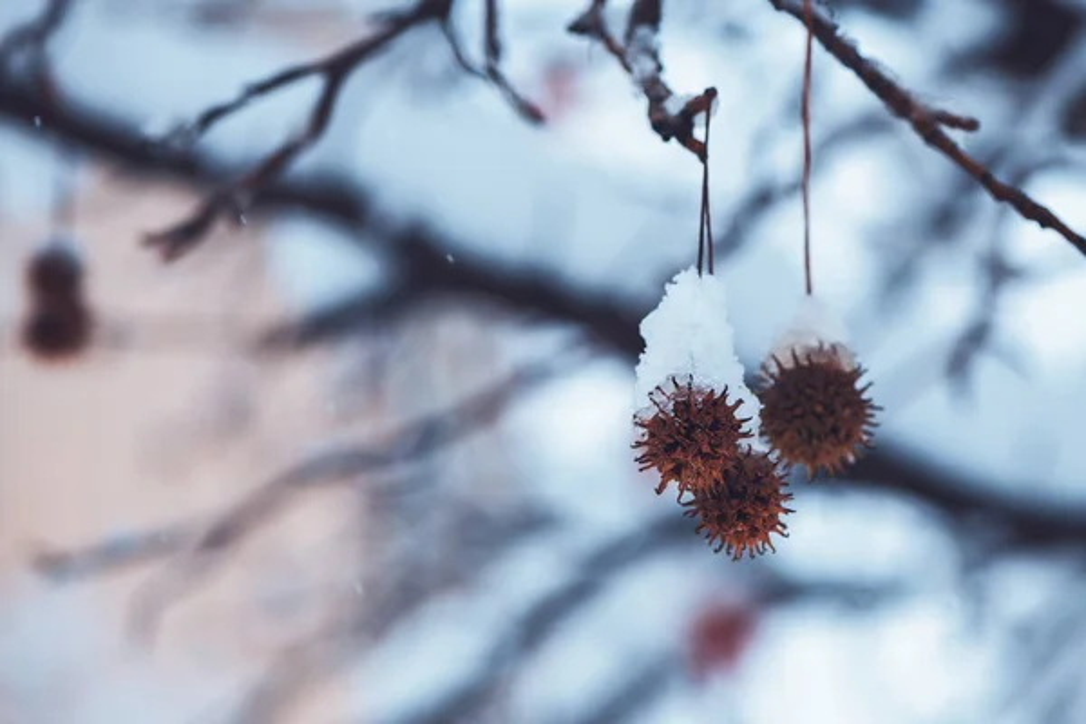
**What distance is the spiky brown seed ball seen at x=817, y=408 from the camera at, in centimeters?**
37.7 centimeters

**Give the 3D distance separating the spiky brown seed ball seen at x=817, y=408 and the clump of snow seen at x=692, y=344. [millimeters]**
41 millimeters

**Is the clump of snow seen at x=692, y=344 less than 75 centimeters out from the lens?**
yes

